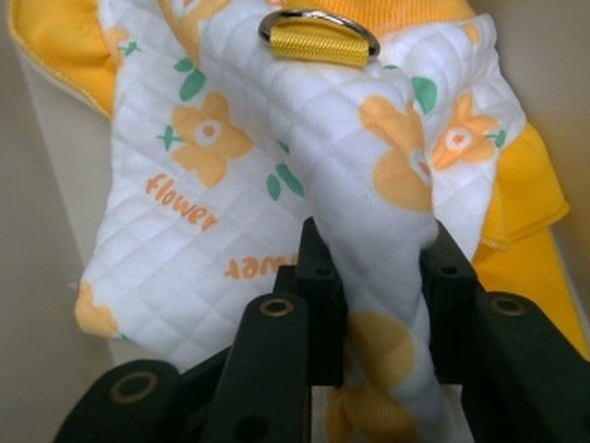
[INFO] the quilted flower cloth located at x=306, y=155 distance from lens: 2.9 in
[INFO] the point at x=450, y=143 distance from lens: 4.9 in
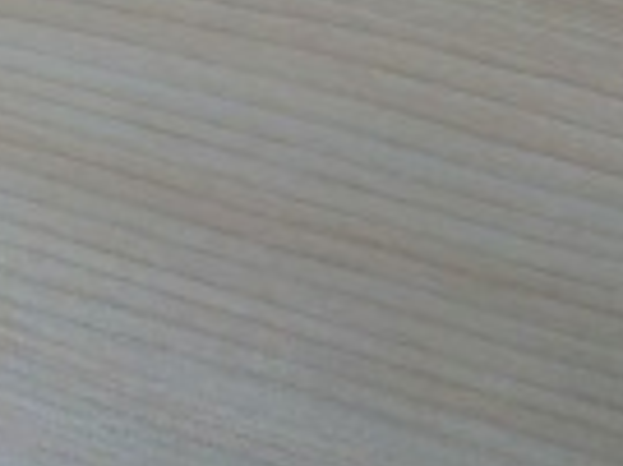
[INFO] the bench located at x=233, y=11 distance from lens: 7.7 in
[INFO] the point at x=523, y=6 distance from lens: 7.9 in
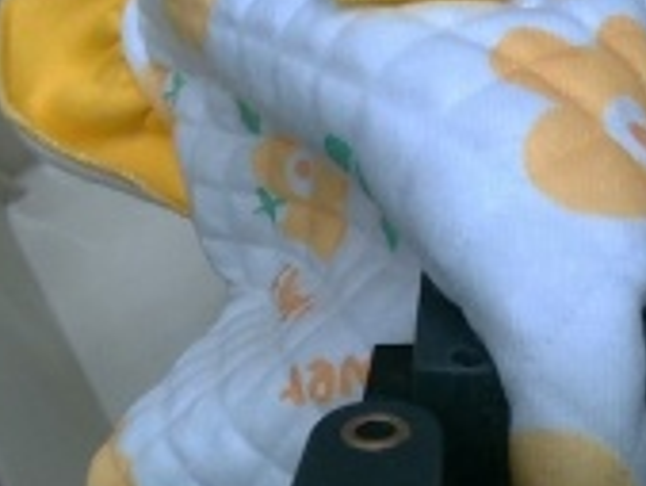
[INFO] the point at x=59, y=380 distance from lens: 12.1 in
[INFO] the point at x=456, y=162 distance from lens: 3.3 in
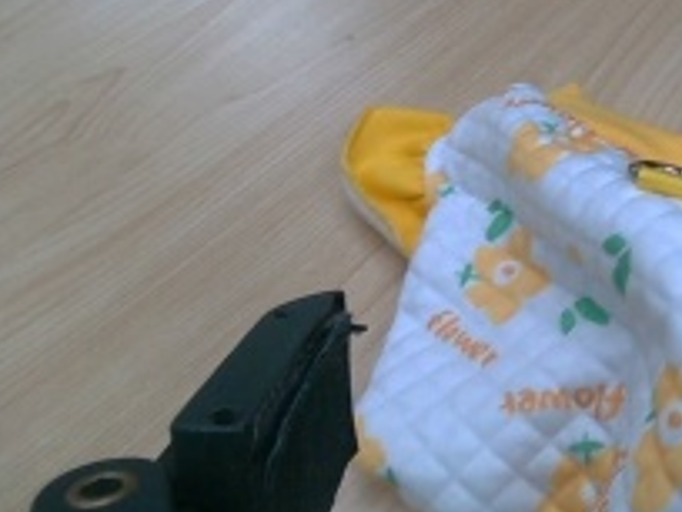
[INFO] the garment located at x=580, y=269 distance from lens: 6.9 in
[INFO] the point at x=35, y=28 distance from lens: 13.9 in
